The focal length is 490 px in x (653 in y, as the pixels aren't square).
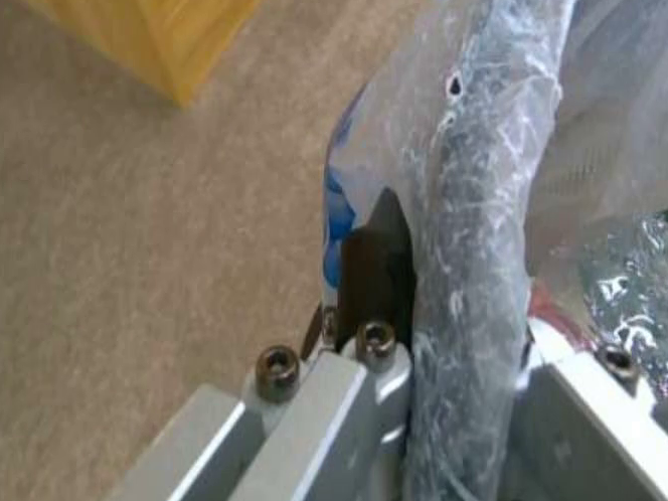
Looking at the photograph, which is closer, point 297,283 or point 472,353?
point 472,353

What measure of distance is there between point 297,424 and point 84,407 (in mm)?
471

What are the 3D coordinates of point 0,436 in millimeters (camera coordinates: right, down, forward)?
(-310, 129, 478)

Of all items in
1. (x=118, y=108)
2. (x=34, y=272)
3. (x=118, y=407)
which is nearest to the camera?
(x=118, y=407)

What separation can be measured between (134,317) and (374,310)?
0.456 metres

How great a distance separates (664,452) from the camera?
6.8cm

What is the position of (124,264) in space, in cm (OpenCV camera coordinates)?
(-22.0, 1.0, 53.0)

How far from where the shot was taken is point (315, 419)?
0.081m

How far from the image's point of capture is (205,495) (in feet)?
0.250

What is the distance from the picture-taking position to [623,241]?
0.507 ft

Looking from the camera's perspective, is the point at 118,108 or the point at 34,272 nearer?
the point at 34,272

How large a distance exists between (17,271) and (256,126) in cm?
27.6

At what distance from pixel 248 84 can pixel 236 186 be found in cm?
11.0

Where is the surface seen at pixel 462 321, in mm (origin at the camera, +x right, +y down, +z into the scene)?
(24, 10, 92)

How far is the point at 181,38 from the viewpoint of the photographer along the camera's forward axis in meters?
0.551

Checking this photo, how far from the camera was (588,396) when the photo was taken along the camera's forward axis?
0.078 meters

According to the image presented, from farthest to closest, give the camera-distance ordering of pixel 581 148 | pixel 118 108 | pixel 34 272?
pixel 118 108
pixel 34 272
pixel 581 148

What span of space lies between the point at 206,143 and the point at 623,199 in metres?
0.471

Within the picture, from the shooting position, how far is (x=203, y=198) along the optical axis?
0.547 metres

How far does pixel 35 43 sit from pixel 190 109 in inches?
9.44

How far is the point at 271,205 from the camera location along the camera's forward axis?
21.01 inches

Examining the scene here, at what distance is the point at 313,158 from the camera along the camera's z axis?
548 mm

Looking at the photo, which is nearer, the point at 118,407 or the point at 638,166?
the point at 638,166
